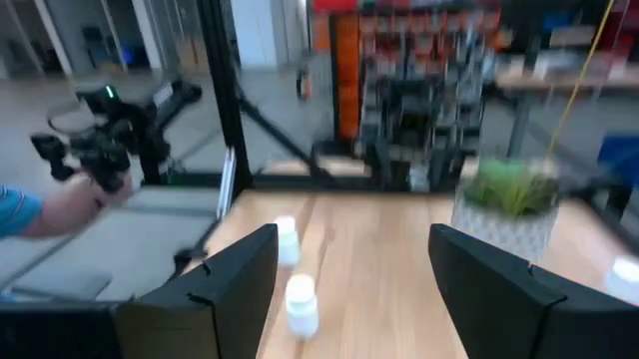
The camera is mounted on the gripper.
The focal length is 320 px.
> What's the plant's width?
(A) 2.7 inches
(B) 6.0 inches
A
